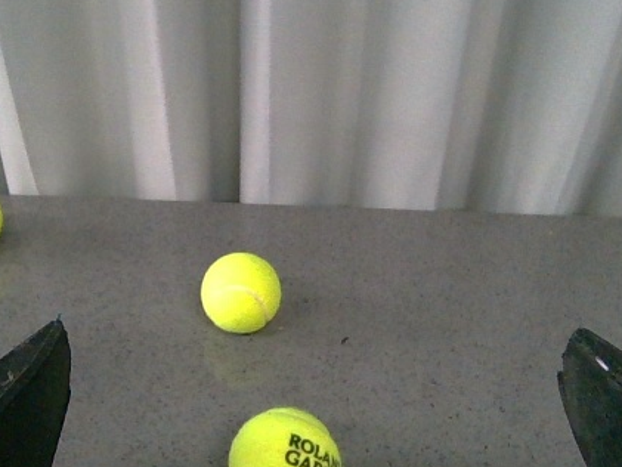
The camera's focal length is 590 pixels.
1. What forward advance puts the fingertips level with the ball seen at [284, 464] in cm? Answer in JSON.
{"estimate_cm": 13.7}
